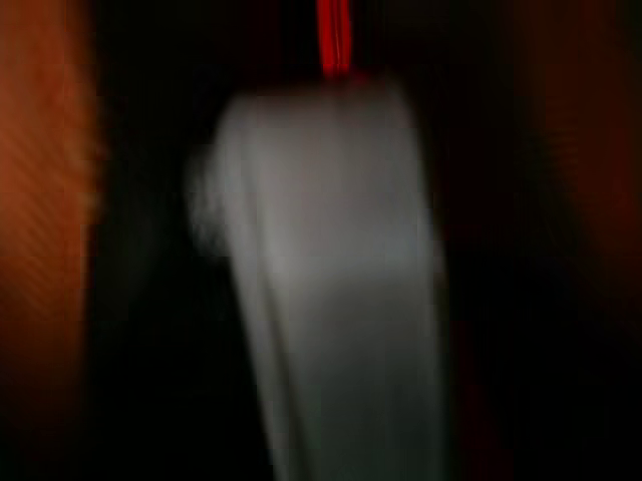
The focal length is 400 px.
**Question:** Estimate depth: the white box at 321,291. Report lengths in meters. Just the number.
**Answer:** 0.060

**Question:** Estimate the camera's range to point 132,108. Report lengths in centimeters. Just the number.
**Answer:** 5.2

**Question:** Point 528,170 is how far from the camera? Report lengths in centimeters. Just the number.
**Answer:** 6.3

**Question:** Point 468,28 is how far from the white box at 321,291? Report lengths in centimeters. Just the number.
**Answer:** 5.4

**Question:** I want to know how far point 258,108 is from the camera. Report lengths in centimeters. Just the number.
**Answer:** 6.4

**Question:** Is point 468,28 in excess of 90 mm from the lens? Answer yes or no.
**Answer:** No.

